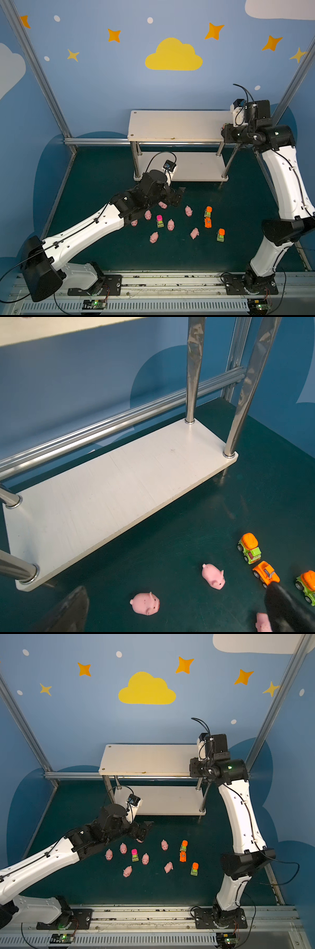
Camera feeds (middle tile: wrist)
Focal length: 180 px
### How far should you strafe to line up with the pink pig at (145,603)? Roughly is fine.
Roughly 5 cm to the left for the pink pig at (145,603).

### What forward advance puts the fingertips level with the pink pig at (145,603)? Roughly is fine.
I'd say 13 cm.

